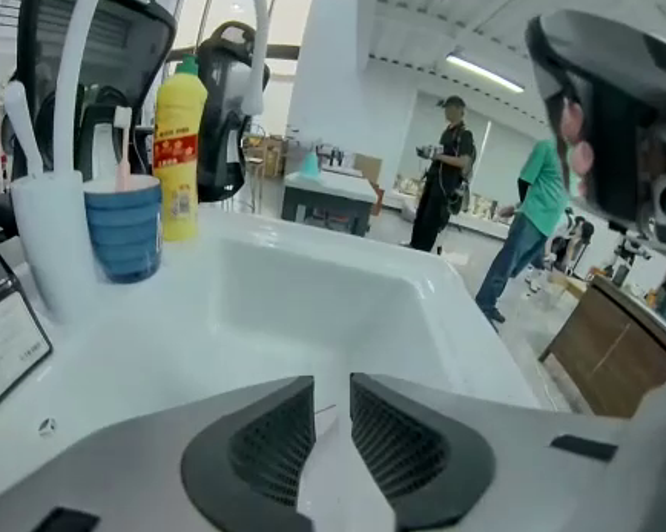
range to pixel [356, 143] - 3902 millimeters.
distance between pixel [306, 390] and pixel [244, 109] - 301 millimeters.
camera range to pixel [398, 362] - 246 millimeters.
